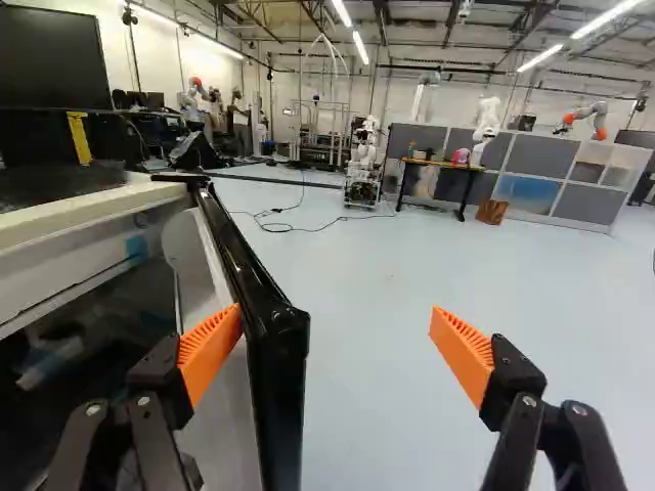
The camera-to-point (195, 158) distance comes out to 4.70 meters.
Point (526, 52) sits 5.95 meters from the camera.
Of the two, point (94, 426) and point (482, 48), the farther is point (482, 48).
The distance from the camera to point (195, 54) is 5.80 meters.
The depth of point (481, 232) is 3.05 meters.
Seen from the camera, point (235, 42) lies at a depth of 6.72 meters.
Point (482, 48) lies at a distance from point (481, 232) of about 6.31 meters.
